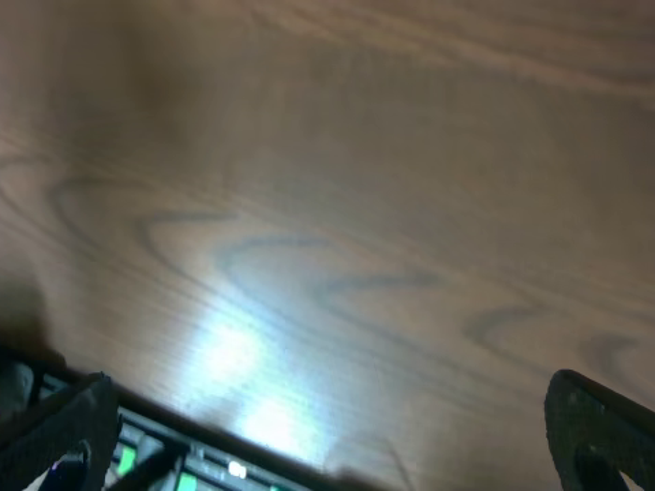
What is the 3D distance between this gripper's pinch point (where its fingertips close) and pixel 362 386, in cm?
31.1

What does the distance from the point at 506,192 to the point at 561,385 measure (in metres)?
0.307

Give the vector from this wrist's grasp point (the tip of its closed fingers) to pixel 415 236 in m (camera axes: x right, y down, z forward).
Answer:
(0.077, -0.042, 0.289)

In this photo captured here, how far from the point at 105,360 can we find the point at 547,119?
18.50 inches

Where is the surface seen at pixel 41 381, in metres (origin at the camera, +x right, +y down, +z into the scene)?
(-0.285, 0.135, 0.436)

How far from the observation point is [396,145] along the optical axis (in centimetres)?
38.8

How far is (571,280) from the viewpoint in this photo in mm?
358

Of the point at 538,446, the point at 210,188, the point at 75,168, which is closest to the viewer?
the point at 538,446

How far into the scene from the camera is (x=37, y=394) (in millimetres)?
434

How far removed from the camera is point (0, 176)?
0.476 meters

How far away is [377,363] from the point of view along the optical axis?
38.8 cm

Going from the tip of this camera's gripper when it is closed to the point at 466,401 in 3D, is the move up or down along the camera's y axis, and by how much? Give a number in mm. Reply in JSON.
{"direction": "down", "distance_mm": 97}

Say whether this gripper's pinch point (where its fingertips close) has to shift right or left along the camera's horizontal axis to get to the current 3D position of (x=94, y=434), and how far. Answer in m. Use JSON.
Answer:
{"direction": "left", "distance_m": 0.044}

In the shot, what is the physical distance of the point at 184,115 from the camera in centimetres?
43.1

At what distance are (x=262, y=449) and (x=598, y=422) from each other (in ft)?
1.256

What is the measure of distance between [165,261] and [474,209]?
0.292 metres

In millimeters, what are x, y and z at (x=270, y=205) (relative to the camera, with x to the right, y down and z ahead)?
(-53, -37, 411)

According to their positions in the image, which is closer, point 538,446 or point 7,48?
point 538,446

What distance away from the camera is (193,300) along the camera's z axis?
1.400 feet

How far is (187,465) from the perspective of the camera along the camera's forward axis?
40.1cm

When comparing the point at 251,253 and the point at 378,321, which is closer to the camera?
the point at 378,321

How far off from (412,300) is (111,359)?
306 mm

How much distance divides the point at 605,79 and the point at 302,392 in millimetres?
367

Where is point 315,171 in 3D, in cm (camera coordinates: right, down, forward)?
(-1.1, -6.8, 40.3)

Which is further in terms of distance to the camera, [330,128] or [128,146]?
[128,146]

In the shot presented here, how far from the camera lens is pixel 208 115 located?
1.397ft

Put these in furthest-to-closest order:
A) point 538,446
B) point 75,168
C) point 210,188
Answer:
point 75,168 → point 210,188 → point 538,446
